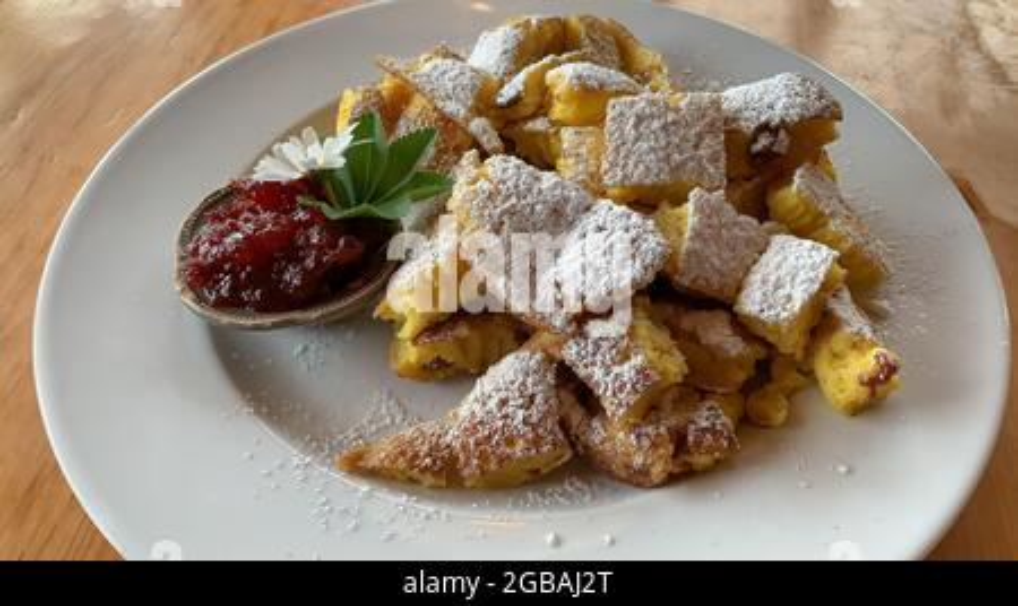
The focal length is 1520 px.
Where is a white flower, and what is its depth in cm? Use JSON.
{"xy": [304, 157], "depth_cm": 45.2}
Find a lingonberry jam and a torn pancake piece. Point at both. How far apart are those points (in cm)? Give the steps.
Lingonberry jam: pixel (274, 249), depth ~ 43.1 cm
Torn pancake piece: pixel (480, 435), depth ~ 40.3 cm
Offset across the image ~ 7.7 cm
Depth offset = 43.1 - 40.3 = 2.8 cm
Total distance = sqrt(offset across the image**2 + depth offset**2) = sqrt(7.7**2 + 2.8**2) = 8.2 cm
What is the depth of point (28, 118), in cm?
52.6
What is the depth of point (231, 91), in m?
0.511
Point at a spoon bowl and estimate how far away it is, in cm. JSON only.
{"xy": [277, 319], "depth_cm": 43.0}
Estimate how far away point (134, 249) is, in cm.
45.7
